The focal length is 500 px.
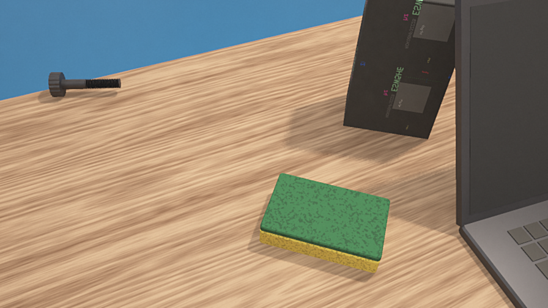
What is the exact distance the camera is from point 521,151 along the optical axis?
1.551ft

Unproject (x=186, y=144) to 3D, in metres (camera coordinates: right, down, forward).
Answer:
(-0.096, -0.010, 0.546)

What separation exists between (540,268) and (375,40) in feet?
0.849

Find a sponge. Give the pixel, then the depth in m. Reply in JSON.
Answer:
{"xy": [326, 222], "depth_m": 0.450}

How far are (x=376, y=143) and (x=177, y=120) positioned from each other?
227 millimetres

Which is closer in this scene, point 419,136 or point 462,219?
point 462,219

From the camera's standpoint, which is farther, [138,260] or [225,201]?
[225,201]

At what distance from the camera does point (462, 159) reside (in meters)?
0.452

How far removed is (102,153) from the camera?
53.0cm

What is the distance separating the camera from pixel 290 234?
43.9 cm

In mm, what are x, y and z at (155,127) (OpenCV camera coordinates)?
(-133, -30, 563)

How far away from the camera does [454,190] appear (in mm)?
520

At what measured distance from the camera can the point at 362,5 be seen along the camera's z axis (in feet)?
6.970

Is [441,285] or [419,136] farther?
[419,136]

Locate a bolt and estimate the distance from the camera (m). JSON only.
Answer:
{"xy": [63, 85], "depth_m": 0.580}

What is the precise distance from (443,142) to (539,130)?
114 millimetres

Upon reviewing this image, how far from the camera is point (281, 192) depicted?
472 millimetres

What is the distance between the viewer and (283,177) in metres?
0.486

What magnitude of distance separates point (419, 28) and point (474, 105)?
95mm
